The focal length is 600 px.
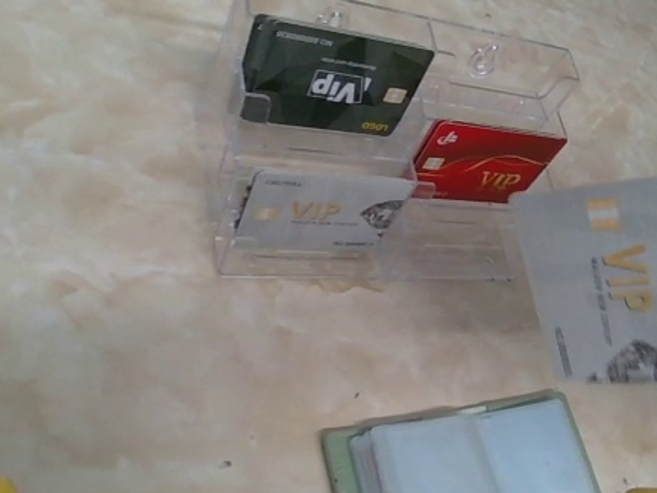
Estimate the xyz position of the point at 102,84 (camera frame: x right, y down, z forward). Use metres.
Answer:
(-0.126, -0.090, 0.336)

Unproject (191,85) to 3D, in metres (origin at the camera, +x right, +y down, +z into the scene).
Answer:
(-0.082, -0.095, 0.362)

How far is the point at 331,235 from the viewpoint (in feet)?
1.053

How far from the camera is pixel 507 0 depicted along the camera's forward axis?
56.1 centimetres

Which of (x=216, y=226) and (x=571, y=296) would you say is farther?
(x=216, y=226)

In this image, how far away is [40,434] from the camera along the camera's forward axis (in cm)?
23.5

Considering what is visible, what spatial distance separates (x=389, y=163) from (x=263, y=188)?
7.7cm

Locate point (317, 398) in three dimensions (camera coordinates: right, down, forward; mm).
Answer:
(-5, 76, 293)

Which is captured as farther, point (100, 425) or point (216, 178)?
point (216, 178)

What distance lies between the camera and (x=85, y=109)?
1.059 feet

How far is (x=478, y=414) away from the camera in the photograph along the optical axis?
318mm

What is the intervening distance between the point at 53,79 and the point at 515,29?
0.393m

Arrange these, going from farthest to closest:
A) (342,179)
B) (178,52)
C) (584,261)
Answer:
(178,52) → (342,179) → (584,261)

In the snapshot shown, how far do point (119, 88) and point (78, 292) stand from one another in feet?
0.420

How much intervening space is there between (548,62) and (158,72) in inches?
8.86

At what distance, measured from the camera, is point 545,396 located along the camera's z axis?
1.134 ft

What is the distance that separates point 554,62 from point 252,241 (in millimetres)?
202

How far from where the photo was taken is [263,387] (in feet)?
0.934

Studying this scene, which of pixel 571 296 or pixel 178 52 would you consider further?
pixel 178 52

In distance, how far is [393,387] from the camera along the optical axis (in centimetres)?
31.4

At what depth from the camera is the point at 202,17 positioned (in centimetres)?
39.4

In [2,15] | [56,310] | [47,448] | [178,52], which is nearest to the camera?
[47,448]

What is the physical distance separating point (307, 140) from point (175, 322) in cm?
11.2
